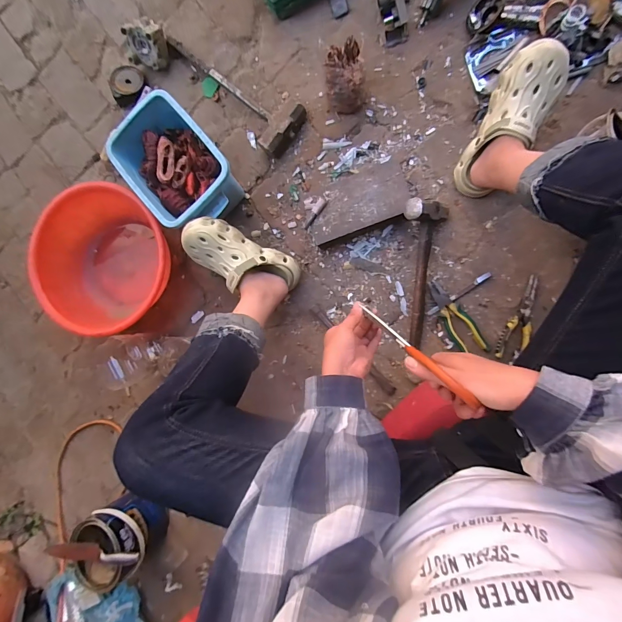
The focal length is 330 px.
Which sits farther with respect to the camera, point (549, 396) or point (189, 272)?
point (189, 272)

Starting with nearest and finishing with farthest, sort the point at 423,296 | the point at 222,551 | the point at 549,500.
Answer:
the point at 549,500
the point at 222,551
the point at 423,296

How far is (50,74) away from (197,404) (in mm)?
1075

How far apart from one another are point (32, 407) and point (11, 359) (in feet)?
0.518

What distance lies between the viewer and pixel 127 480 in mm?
411

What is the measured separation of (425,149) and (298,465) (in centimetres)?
69.1

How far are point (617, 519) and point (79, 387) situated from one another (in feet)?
3.718

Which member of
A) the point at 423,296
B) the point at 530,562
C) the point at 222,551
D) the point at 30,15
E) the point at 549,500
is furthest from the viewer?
the point at 30,15

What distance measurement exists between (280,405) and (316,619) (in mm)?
544

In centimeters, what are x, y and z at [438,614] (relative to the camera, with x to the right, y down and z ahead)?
(8.4, 19.8, 21.8)

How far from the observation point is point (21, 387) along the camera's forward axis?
97.9 cm

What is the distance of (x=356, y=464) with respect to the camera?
36.7cm

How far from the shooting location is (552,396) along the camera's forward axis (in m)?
0.297

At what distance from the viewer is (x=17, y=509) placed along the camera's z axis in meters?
1.003

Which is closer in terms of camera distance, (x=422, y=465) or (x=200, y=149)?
(x=422, y=465)

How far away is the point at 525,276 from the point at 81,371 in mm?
1141

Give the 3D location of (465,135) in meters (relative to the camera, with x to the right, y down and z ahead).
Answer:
(0.329, -0.373, 0.709)

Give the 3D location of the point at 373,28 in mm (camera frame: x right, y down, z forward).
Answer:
(137, -625, 737)

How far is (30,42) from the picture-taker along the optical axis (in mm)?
924

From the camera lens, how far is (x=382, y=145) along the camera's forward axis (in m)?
0.755

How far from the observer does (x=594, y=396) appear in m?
0.289

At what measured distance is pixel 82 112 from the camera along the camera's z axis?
0.909 metres

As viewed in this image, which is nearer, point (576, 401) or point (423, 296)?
point (576, 401)
